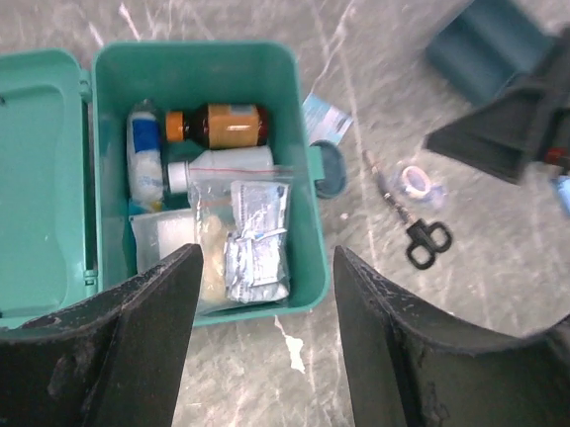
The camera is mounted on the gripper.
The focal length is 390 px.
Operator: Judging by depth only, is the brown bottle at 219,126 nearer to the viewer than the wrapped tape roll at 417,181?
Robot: Yes.
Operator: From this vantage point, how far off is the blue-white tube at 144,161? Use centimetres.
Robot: Approx. 34.7 cm.
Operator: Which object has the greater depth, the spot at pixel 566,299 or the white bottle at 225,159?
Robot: The spot at pixel 566,299.
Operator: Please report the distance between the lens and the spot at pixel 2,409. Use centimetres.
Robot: Approx. 4.9 cm.
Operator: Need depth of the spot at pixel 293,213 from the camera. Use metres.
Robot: Approx. 0.349 m.
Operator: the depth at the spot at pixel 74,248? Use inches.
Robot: Approx. 10.4 in.
